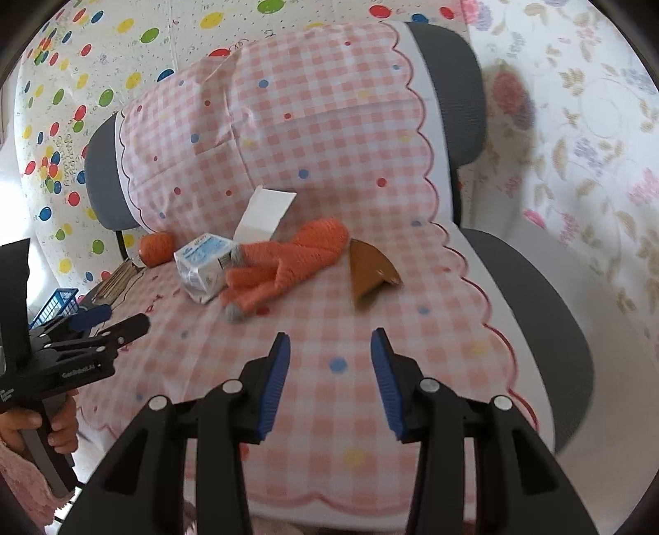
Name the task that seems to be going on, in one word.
Tidying
Of the spot at [411, 197] and the spot at [365, 262], which lies nearer to the camera?
the spot at [365, 262]
Checking: how far is the spot at [350, 177] from my camera right now?
35.5 cm
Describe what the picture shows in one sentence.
A gripper's two black jaws with blue pads point toward a grey chair draped in a pink and white checked cloth, on which lie an orange knitted item, a small box and a few other things, while a hand holds another black gripper at the left.
The brown scrap at pixel [371, 276] is how far from the camera?
26.2 cm
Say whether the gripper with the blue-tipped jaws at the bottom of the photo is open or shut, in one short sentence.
The gripper is open.
Which is at less depth: the spot at [135, 359] or the spot at [460, 229]?
the spot at [135, 359]
